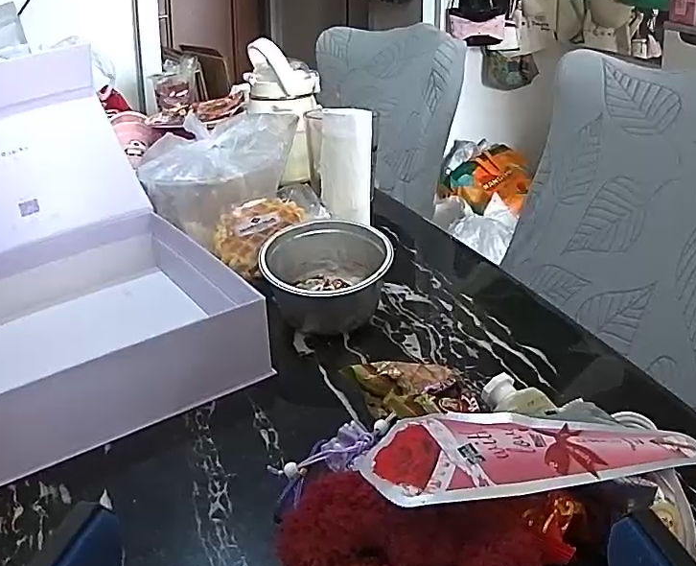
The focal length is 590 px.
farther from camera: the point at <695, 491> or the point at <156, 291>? the point at <156, 291>
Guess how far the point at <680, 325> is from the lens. 56.7 cm
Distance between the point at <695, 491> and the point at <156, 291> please 43.9 cm
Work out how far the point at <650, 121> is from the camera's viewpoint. 64.9 cm
